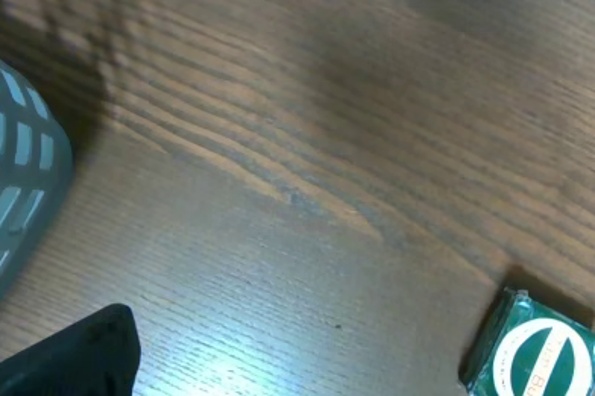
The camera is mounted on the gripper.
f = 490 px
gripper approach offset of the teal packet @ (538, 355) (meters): 0.123
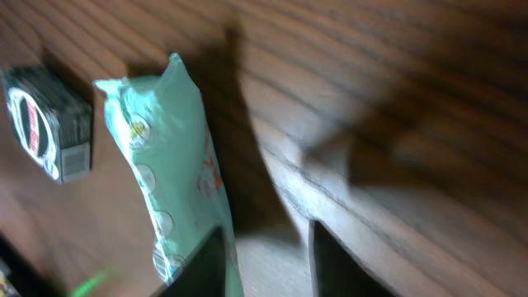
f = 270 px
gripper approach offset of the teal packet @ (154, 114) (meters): 0.022
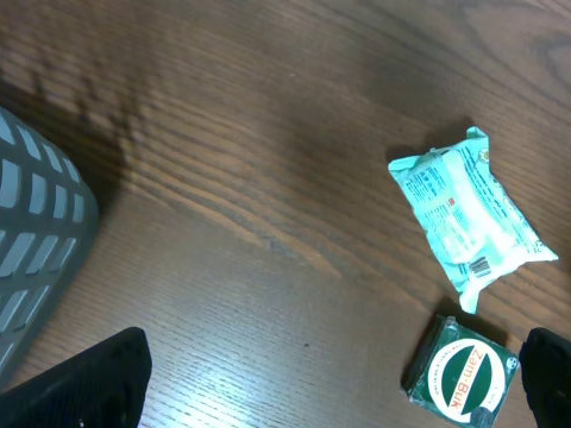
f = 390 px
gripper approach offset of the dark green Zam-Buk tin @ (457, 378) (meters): 0.119
